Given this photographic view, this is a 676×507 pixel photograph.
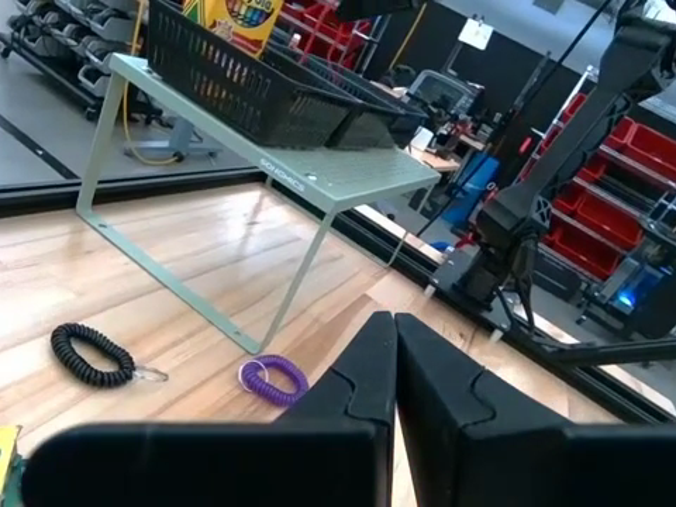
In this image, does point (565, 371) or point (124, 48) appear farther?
point (124, 48)

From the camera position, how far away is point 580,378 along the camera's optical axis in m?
0.583

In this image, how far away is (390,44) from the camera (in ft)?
14.826

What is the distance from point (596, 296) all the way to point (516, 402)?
12.831 feet

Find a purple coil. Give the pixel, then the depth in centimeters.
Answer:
[273,379], 36.4 centimeters

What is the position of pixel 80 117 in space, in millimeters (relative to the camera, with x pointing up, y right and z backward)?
(785, -1482, -2672)

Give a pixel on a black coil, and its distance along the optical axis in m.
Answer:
(93, 357), 0.306 m

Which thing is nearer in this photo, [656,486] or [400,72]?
[656,486]

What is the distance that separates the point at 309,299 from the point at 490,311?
0.913 feet

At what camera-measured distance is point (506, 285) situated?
0.649m

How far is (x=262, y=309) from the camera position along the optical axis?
43.7 centimetres

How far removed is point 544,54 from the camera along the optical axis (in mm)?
3827

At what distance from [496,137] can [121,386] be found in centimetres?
373.2

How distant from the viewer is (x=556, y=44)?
12.469 ft

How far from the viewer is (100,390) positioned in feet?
0.946

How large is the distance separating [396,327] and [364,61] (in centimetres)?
497.8

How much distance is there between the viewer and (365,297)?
0.546 m

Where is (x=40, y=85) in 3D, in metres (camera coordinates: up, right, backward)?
(1.013, -1.791, -2.789)

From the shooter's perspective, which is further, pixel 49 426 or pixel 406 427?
pixel 49 426
